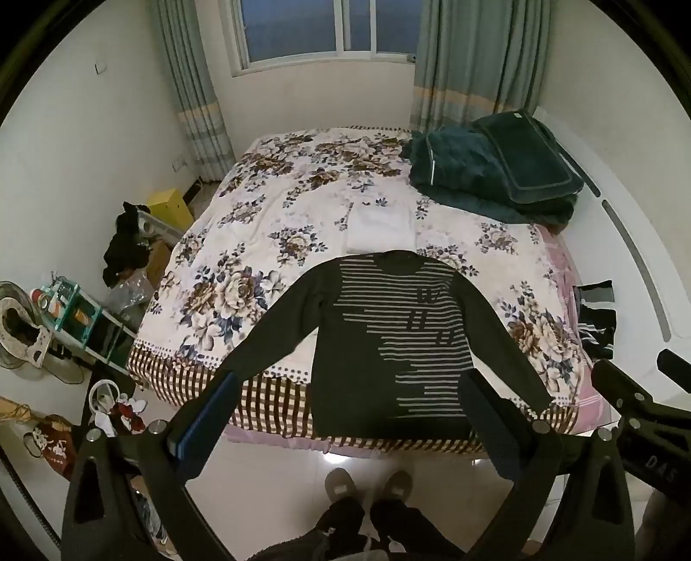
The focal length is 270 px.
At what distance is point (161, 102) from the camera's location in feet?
4.037

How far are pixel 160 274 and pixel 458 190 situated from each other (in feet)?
5.742

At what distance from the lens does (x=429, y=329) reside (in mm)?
753

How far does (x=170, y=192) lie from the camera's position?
1456 mm

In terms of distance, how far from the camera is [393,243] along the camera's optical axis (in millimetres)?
900

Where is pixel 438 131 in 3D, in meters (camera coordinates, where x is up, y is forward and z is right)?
(0.781, 1.056, 0.443)

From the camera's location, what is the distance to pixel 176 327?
0.785 metres

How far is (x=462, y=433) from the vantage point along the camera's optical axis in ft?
1.955

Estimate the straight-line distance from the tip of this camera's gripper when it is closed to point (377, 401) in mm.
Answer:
580

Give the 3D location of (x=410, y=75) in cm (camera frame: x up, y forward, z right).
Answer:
(141.7, 125.7, 41.7)

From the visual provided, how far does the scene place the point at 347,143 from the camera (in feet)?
4.373

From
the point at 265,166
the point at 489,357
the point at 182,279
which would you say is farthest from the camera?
the point at 265,166

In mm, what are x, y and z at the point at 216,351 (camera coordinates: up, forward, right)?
(-183, 737, -406)

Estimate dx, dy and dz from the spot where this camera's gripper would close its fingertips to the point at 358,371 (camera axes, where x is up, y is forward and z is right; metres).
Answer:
(-0.179, 0.563, 0.031)

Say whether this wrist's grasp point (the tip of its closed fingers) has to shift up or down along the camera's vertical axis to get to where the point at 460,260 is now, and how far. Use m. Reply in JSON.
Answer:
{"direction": "up", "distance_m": 0.151}

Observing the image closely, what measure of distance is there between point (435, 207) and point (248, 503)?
1.531 m

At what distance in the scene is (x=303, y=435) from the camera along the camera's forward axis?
642mm

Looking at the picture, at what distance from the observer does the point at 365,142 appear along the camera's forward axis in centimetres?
133.1

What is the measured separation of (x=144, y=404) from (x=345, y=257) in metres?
1.335

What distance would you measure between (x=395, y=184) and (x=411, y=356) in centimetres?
78.2

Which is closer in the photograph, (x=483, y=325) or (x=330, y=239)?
(x=483, y=325)

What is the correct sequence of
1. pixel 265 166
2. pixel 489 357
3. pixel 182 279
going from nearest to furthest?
pixel 489 357 < pixel 182 279 < pixel 265 166

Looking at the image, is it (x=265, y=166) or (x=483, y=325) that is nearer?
(x=483, y=325)

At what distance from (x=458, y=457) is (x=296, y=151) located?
63.00 inches

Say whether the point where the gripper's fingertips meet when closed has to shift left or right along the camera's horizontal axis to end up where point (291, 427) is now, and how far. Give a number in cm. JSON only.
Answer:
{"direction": "left", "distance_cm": 14.9}

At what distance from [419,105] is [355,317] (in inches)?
58.03

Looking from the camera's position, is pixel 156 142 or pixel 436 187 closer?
pixel 436 187
